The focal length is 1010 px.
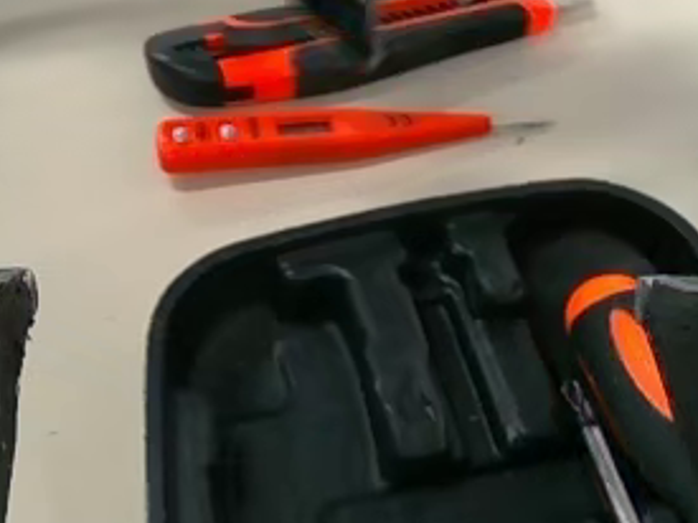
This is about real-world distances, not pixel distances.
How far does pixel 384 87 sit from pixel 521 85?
1.89 inches

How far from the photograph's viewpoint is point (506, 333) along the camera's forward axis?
0.835 feet

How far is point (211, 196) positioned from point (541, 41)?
0.453 ft

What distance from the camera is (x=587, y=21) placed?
0.38 m

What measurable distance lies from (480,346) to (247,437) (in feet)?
0.20

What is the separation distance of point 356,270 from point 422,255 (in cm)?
2.0

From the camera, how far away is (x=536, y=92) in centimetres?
35.7

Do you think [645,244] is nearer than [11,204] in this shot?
Yes

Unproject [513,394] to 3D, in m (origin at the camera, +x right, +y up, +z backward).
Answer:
(0.039, -0.032, -0.244)

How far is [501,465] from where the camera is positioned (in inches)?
9.32

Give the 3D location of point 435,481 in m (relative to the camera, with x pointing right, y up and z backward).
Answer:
(0.020, -0.051, -0.236)

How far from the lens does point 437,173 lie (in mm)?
333

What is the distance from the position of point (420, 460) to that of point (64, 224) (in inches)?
6.13

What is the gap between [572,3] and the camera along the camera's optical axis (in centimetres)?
39.2

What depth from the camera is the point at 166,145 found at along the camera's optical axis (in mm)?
329

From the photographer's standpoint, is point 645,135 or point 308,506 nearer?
point 308,506

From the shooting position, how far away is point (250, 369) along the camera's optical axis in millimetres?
260

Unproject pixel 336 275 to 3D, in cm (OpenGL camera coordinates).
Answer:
(-0.3, -0.3, -25.8)

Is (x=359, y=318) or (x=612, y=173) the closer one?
(x=359, y=318)

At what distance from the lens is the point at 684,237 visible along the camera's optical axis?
258mm
